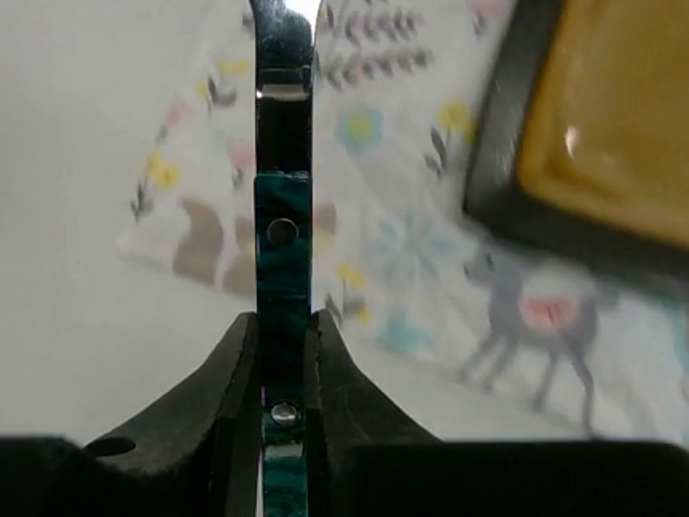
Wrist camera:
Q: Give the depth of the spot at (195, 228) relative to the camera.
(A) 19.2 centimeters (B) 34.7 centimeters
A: B
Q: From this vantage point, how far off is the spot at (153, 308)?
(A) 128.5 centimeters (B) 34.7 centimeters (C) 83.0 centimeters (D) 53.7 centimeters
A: B
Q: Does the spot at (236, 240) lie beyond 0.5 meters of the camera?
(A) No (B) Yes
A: A
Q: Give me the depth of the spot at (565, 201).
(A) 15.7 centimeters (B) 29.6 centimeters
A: B
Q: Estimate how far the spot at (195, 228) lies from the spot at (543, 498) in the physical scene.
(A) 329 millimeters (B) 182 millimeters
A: A
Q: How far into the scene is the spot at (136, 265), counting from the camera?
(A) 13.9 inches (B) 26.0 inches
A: A
